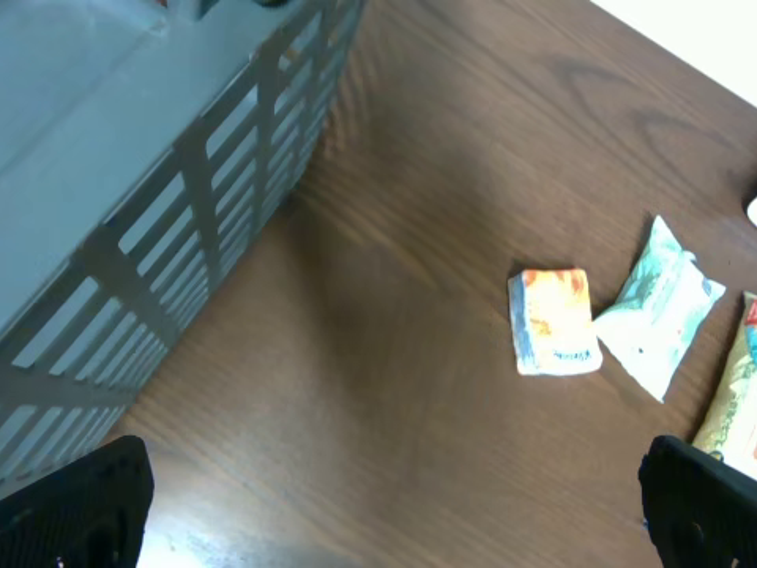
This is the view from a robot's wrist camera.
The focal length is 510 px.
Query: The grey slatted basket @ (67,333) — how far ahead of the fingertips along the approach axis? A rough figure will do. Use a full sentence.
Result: Depth-wise, along the approach, the grey slatted basket @ (67,333) lies in front of the fingers by 5 centimeters.
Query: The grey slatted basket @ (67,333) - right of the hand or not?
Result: No.
